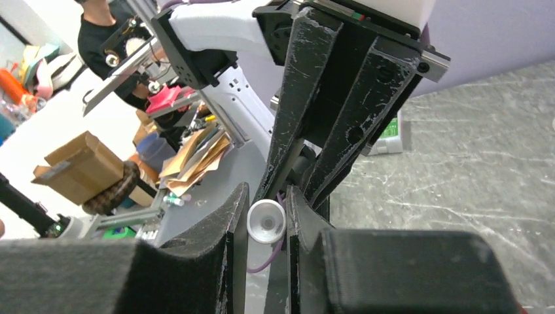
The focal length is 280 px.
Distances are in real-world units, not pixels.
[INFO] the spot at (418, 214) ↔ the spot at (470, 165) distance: 142 mm
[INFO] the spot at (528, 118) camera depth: 554 mm
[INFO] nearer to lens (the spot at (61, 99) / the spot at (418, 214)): The spot at (418, 214)
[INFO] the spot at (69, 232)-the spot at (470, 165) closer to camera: The spot at (470, 165)
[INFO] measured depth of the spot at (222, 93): 456 mm
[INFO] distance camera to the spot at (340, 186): 637 mm
